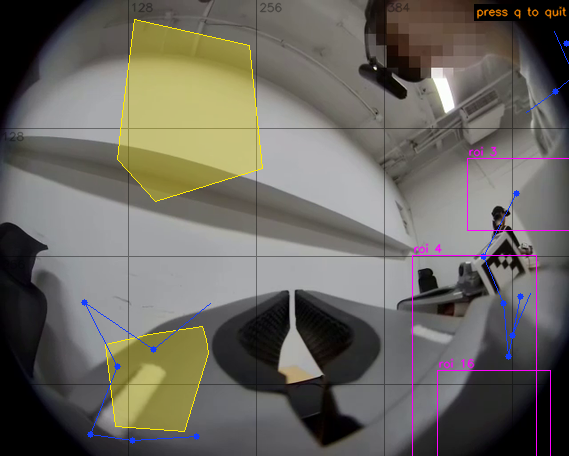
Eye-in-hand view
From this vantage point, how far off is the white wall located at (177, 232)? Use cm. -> 43.0 cm
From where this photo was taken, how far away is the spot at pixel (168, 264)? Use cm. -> 37.9 cm
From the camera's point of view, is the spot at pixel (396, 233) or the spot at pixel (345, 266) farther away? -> the spot at pixel (396, 233)
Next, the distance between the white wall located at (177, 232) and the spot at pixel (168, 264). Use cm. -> 12.4 cm
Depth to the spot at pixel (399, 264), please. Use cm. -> 146.9 cm
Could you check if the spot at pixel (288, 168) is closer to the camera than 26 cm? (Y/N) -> N
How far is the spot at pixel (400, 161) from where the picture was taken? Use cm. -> 191.4 cm
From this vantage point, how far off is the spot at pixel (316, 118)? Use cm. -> 117.9 cm
